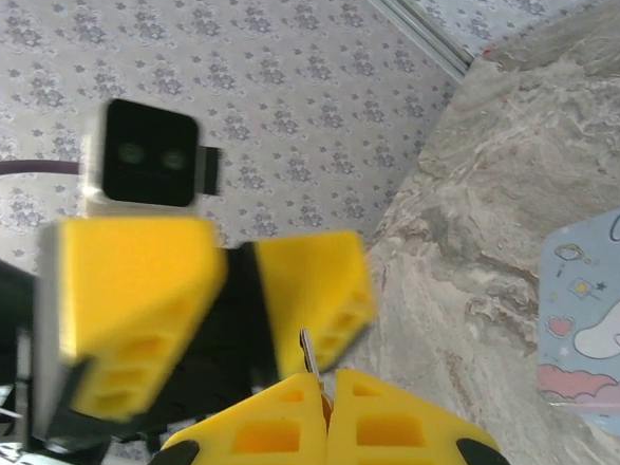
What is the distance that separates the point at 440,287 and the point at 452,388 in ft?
0.43

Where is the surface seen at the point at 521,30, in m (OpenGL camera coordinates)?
(0.344, 0.330, -0.660)

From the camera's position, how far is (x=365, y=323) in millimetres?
145

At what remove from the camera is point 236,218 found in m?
0.73

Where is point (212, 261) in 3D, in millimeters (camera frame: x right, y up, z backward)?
(-21, -6, -91)

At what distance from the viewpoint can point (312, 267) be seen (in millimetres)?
142

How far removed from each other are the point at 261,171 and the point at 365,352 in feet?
1.18

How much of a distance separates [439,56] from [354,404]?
0.85 metres

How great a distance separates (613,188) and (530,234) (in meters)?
0.08

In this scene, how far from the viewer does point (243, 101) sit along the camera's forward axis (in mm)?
712

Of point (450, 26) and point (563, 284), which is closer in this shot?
point (563, 284)

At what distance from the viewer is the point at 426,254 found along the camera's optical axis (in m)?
0.56

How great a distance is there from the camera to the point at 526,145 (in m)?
0.50

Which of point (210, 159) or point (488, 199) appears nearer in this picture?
point (210, 159)

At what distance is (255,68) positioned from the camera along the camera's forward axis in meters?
0.71

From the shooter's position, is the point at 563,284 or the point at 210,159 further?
the point at 563,284

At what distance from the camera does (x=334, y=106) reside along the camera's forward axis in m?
0.76
